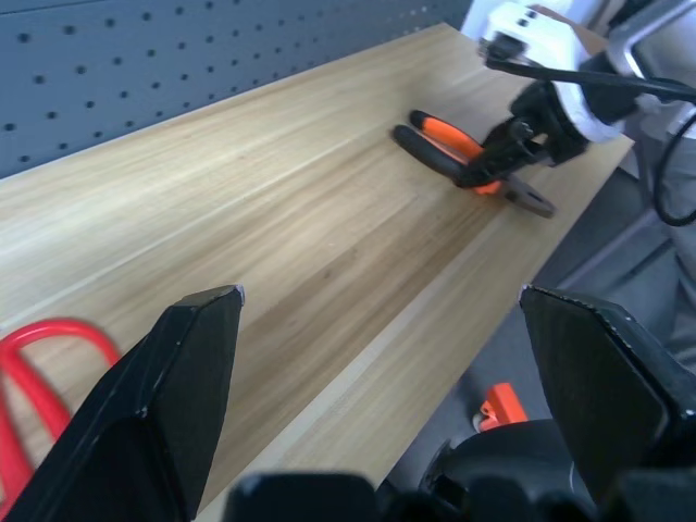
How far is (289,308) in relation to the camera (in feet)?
0.874

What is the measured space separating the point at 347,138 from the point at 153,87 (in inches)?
6.22

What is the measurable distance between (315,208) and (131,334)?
0.497ft

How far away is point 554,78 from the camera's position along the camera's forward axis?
0.864 feet

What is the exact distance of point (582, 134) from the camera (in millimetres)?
283

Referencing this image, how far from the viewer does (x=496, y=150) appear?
0.330 metres

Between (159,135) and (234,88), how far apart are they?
85 mm

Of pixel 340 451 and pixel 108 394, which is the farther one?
pixel 340 451

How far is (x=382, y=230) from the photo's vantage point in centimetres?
32.5

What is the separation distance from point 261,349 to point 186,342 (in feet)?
0.588

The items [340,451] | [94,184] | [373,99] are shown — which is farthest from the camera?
[373,99]

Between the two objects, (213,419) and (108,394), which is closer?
(108,394)

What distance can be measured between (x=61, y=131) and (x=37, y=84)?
0.115 feet

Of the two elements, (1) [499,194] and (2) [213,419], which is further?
(1) [499,194]

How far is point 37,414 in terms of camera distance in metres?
0.202

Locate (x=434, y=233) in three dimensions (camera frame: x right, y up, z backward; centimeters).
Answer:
(6.7, 2.4, -33.5)

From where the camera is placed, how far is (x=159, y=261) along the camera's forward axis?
0.264 meters

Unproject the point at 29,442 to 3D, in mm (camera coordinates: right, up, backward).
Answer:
(-145, -81, -195)

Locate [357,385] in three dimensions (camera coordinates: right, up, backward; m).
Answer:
(0.006, -0.070, -0.248)

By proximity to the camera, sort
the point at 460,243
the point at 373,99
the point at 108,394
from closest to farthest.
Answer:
the point at 108,394 → the point at 460,243 → the point at 373,99

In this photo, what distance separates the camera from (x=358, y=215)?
327 millimetres

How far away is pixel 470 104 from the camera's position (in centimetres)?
47.0

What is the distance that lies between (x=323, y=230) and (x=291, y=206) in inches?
1.19
